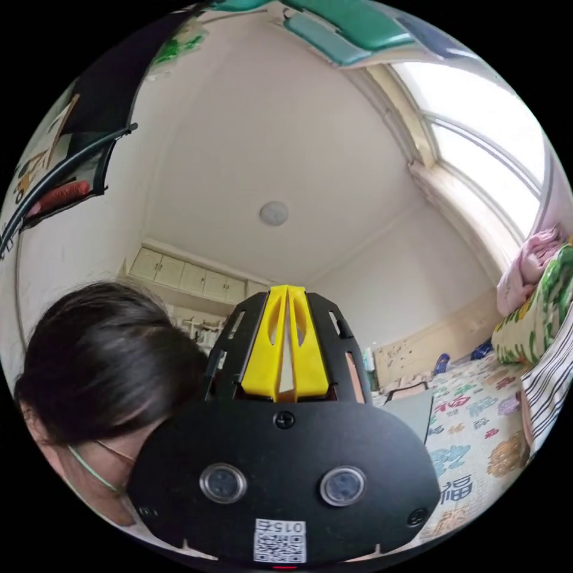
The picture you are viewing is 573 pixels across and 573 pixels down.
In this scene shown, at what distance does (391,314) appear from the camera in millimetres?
2838

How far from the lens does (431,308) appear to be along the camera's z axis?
2240 millimetres

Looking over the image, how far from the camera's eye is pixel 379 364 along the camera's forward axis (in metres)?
2.680

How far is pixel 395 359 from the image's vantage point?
2.494m

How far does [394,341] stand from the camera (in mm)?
2673

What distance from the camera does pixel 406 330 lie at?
2.507 metres

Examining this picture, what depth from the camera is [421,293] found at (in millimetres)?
2461
